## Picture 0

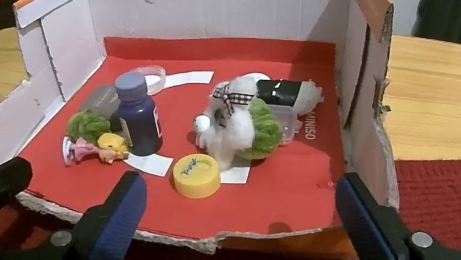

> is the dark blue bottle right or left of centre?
Left.
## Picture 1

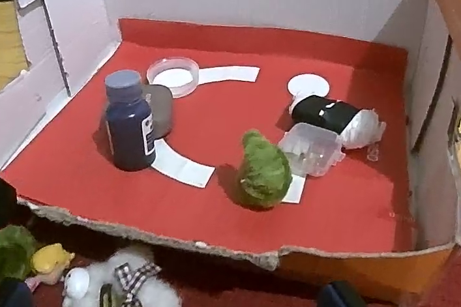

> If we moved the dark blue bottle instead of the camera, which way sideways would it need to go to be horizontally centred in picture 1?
Right.
